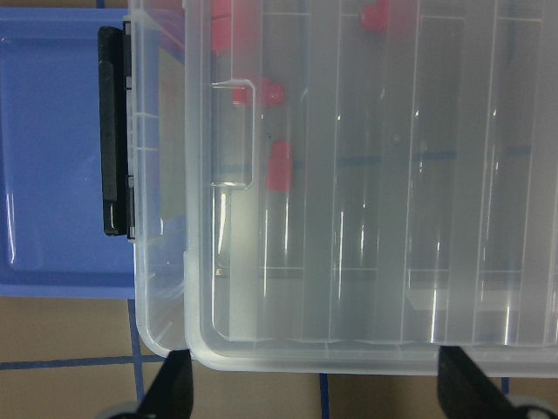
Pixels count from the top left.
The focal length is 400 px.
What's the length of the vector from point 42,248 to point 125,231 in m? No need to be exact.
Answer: 0.22
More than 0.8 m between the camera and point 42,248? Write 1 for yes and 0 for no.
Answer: 0
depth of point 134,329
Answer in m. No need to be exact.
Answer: 0.51
